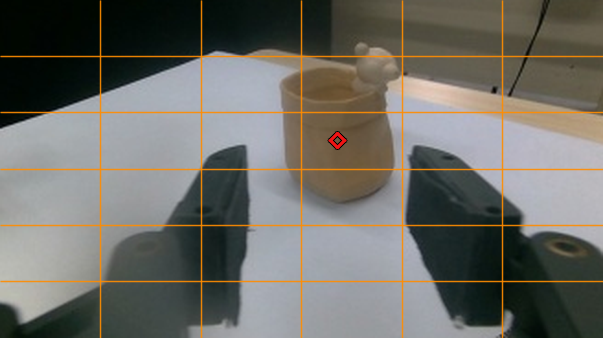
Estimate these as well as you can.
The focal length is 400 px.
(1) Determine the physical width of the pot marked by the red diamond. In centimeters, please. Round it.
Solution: 7
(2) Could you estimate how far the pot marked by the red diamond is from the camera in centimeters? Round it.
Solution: 27
